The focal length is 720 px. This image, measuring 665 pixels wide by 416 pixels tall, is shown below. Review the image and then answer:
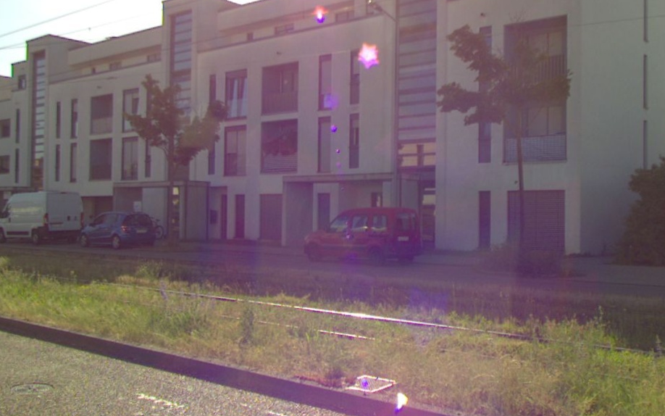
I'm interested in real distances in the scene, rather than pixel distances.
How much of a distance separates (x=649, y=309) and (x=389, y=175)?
1561cm

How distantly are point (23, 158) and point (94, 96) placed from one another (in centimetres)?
926

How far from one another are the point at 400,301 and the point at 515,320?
2.37 m

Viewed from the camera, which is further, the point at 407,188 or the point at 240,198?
the point at 240,198

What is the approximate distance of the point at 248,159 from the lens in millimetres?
36263

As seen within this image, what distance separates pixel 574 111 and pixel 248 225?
674 inches

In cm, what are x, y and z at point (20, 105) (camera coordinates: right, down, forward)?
(-2224, -711, 5158)

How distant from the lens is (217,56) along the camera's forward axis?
37943mm

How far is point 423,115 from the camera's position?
3269cm

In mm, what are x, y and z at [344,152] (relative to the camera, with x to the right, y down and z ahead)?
(537, -2426, 32335)

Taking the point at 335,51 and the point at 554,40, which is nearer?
the point at 554,40

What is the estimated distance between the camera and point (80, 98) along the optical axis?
1829 inches

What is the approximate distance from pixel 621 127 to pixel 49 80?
37.4 m

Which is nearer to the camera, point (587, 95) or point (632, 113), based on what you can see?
point (587, 95)

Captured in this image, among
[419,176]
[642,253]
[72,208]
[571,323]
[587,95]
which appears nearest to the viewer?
[571,323]

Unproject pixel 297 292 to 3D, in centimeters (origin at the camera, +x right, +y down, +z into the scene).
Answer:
(-66, 157, 1384)

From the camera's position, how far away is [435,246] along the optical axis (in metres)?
29.0

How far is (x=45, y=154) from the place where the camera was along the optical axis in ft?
161

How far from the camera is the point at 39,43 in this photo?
49737 mm

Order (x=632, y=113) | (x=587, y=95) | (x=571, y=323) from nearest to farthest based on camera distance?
1. (x=571, y=323)
2. (x=587, y=95)
3. (x=632, y=113)

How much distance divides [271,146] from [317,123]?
3803 millimetres

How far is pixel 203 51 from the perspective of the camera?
39.3 meters

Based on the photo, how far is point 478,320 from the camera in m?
9.97
